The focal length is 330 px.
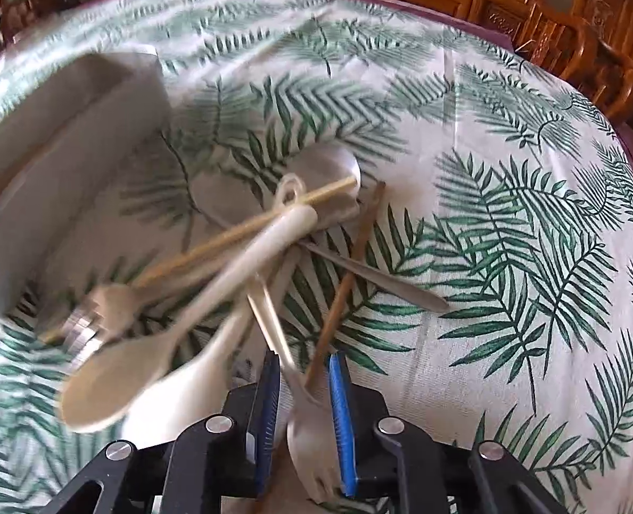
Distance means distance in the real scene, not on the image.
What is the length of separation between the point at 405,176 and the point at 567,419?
0.182 metres

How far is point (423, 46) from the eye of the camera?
0.332 metres

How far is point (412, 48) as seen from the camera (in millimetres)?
322

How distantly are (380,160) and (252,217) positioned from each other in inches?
3.69

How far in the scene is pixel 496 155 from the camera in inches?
9.05

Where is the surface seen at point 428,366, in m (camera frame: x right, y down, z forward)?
(0.053, 0.051, 0.142)

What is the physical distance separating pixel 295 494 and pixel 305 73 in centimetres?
30.3

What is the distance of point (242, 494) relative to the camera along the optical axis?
5.8 cm

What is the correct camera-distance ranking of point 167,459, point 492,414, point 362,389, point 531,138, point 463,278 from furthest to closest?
1. point 531,138
2. point 463,278
3. point 492,414
4. point 362,389
5. point 167,459

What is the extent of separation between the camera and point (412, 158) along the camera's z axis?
8.38 inches

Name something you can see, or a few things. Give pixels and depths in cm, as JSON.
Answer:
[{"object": "cream plastic fork", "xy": [312, 439], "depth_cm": 11.1}, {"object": "brown chopstick", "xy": [344, 290], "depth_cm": 15.8}, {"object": "pale chopstick", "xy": [248, 232], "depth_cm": 15.8}]

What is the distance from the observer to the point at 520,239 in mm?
188

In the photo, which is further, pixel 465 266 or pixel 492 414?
pixel 465 266

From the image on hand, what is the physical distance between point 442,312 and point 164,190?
17.2 centimetres

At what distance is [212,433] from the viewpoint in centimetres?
6.7

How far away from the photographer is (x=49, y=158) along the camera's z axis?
128 millimetres

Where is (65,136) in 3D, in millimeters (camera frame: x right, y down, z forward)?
(-137, -70, 133)

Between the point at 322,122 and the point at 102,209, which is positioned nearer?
the point at 102,209
